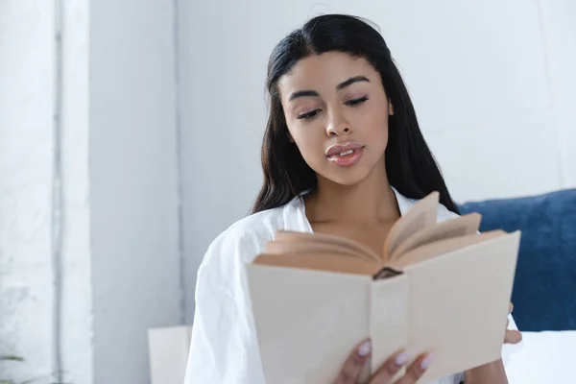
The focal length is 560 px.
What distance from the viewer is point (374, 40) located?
1.01 m

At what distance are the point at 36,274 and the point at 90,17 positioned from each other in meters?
0.88

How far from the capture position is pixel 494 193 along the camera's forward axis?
1.51 metres

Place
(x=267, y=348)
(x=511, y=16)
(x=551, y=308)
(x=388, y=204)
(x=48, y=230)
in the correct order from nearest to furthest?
(x=267, y=348) → (x=388, y=204) → (x=551, y=308) → (x=511, y=16) → (x=48, y=230)

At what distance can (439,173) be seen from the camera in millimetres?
1127

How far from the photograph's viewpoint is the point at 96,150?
186cm

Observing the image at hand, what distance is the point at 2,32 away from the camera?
2.06m

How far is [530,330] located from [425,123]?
0.64 m

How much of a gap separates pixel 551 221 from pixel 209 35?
4.78 feet

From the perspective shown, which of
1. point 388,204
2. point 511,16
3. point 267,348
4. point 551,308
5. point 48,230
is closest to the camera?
point 267,348

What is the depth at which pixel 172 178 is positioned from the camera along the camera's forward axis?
86.6 inches

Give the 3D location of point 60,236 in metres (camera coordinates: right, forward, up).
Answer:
(-0.74, 1.84, -0.15)

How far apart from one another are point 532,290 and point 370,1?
1.02 metres

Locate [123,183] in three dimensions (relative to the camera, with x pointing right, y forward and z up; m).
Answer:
(-0.57, 1.96, 0.03)

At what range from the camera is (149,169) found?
6.85 ft

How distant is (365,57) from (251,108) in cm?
111

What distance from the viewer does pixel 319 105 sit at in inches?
37.0

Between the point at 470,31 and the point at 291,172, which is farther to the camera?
the point at 470,31

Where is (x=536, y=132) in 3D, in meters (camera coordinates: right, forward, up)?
(0.65, 1.46, 0.15)

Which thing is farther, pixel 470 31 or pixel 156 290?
pixel 156 290

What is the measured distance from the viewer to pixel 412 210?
26.8 inches

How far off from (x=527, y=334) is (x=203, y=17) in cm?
166

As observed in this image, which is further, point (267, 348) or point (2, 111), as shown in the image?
point (2, 111)
